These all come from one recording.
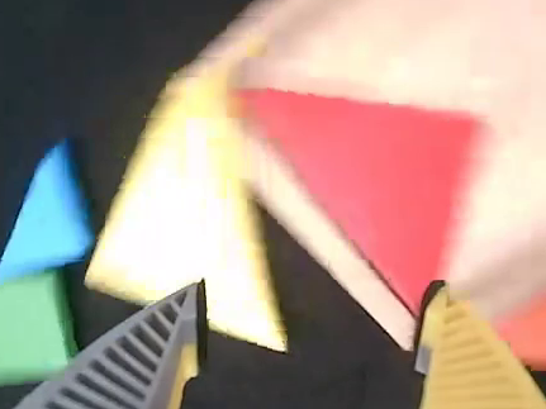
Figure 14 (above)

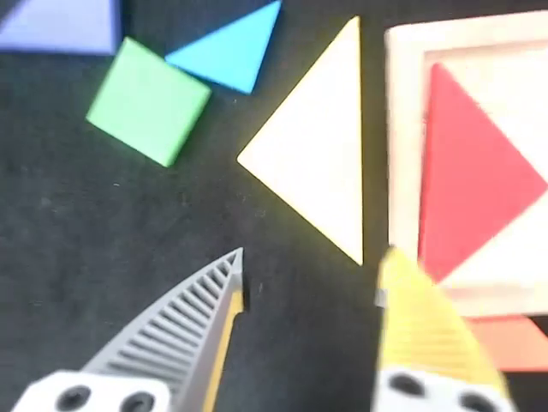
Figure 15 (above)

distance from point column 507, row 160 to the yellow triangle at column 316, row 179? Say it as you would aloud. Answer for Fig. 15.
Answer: seven centimetres
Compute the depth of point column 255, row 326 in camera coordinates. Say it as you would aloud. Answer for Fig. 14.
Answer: nineteen centimetres
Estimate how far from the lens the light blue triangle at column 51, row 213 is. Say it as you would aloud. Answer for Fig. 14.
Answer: seventeen centimetres
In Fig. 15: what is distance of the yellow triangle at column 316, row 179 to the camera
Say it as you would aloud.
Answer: sixteen centimetres
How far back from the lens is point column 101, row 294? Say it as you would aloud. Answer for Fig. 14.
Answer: nineteen centimetres
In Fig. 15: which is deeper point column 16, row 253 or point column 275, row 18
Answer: point column 16, row 253
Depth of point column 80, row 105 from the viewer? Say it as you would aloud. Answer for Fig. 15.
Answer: fifteen centimetres
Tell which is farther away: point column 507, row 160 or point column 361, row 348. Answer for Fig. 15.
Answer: point column 361, row 348
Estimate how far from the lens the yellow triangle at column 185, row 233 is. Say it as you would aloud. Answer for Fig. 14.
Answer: eighteen centimetres
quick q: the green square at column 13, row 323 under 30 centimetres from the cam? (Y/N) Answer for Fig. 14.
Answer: Y
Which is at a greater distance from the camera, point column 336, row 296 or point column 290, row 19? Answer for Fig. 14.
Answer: point column 336, row 296
